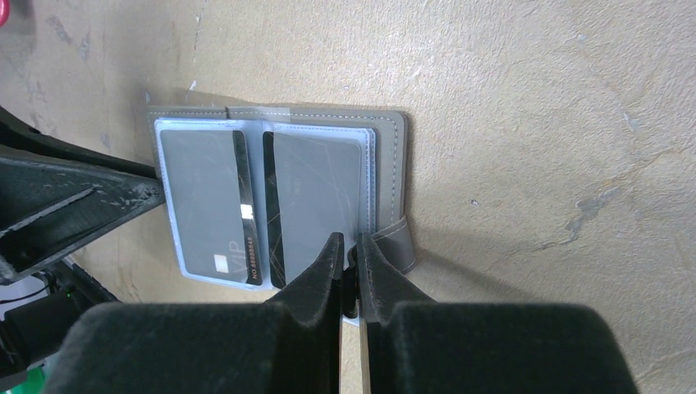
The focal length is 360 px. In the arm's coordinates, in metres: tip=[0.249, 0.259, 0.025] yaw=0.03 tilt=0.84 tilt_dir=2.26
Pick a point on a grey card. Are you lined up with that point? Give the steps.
Grey card: at (206, 180)
Going straight down, the gripper lands at: (371, 228)
Gap right in the picture ≈ -0.088 m
Gap up in the picture ≈ 0.016 m
Picture right, in the arm's axes = (cos(yaw), sin(yaw)) = (cos(0.03), sin(0.03)) = (1.000, 0.030)
Picture up, in the arm's axes = (-sin(yaw), cos(yaw)) = (-0.030, 1.000)
Move = gap right * picture right + gap up * picture up = -0.088 * (1.000, 0.030) + 0.016 * (-0.030, 1.000) = (-0.088, 0.013) m
Goal = tip + move = (0.249, 0.259) + (-0.088, 0.013) = (0.161, 0.272) m
Length of the move = sqrt((-0.088)^2 + 0.013^2) = 0.089 m
Lined up (within 0.02 m)? 0.089 >= 0.02, so no
